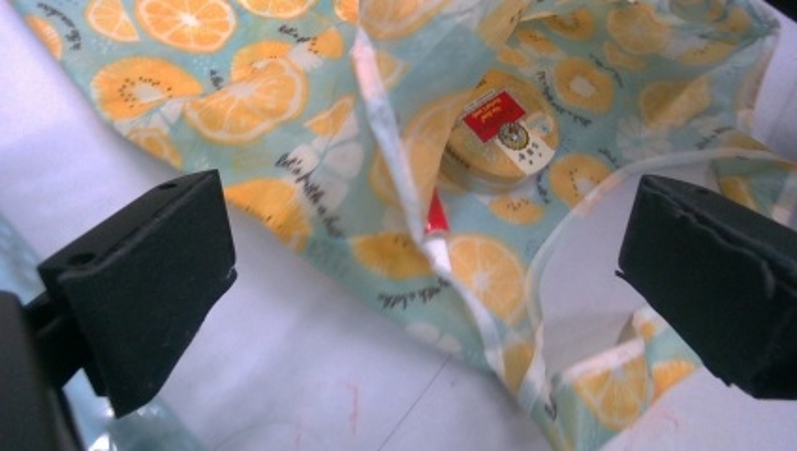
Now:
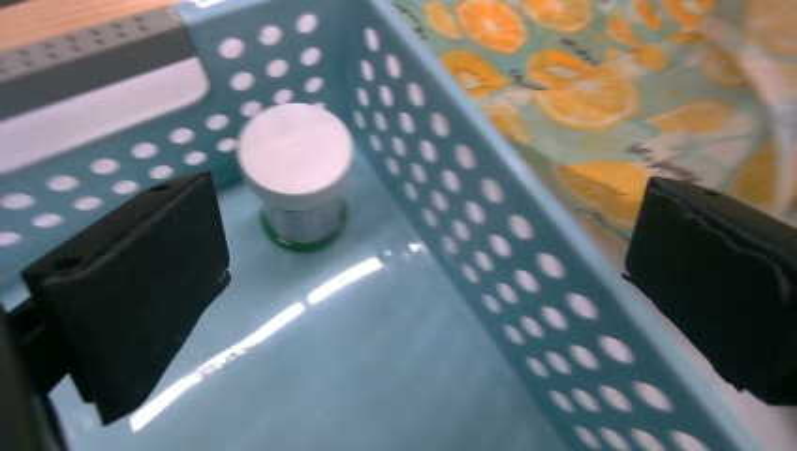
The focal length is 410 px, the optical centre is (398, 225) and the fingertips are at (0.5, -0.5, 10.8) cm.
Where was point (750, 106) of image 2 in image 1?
[358, 102]
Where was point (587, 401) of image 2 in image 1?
out of view
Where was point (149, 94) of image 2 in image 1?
out of view
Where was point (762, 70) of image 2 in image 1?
[365, 60]
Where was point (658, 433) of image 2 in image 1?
out of view
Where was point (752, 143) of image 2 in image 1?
[363, 146]
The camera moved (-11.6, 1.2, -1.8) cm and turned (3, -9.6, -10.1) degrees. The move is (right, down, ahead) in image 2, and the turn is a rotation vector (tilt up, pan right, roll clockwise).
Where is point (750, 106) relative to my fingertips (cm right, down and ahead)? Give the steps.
In image 1: (358, 102)
Lens distortion: small
Without the rotation = (358, 102) rotated by (-3, 9.6, 10.1) degrees = (447, 126)
Parallax in x = 447 - 750 = -303 px
Pixels from centre = 447 - 398 = 49 px
Depth = (focal length * move right - pixels from centre * move ahead) / parallax = (410 * (-11.6) - 49 * (-1.8)) / (-303) = (-4756 - (-88.2)) / (-303) = -4667.8 / (-303) = 15.4 cm
Right of the camera: about 13.4 cm
Down from the camera: about -4.6 cm
From the fingertips = (right, down, depth) - fingertips = (13.4, -4.6, 15.4) - (0.5, -0.5, 10.8) = (12.9, -4.1, 4.6) cm
Between the fingers? no
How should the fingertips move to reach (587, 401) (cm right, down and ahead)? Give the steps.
In image 1: out of view, so can't triangulate
Depth by eye: about 14.1 cm
Right of the camera = (x - centre x) * depth / focal length = (587 - 398) * 14.1 / 410 = 6.5 cm
Down from the camera = (y - centre y) * depth / focal length = (401 - 225) * 14.1 / 410 = 6.1 cm
From the fingertips = (right, down, depth) - fingertips = (6.5, 6.1, 14.1) - (0.5, -0.5, 10.8) = (6.0, 6.6, 3.3) cm
Between the fingers? no
